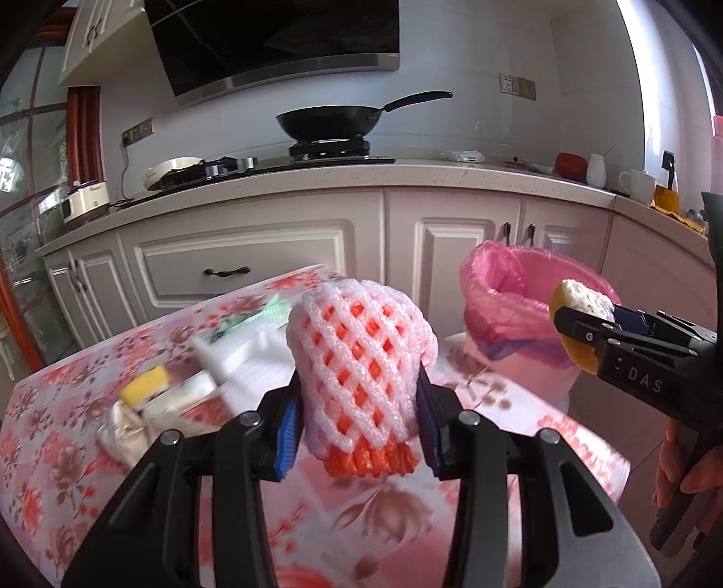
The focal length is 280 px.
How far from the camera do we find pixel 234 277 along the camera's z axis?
0.61 meters

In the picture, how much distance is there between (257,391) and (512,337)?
0.915 feet

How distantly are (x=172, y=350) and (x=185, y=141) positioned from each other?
108.1 centimetres

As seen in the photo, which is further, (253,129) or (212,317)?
(253,129)

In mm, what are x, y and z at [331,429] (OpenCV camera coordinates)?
(-9, 43, 84)

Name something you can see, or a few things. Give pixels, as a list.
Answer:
- foam net sleeve (361, 367)

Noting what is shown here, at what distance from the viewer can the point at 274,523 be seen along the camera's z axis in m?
0.15

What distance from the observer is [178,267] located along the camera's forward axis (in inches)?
23.65

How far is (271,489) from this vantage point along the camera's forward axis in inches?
7.05

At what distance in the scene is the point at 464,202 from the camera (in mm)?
497

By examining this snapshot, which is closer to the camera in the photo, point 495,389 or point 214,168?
point 495,389

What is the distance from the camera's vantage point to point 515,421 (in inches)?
8.75

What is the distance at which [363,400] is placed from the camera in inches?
3.52

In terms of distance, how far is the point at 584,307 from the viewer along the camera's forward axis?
0.14 metres

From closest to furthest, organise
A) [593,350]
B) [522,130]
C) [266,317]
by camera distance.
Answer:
[593,350]
[266,317]
[522,130]

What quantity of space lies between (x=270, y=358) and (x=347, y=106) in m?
0.60

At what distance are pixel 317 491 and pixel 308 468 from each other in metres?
0.02

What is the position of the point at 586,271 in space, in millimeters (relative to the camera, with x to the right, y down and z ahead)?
(374, -44, 347)
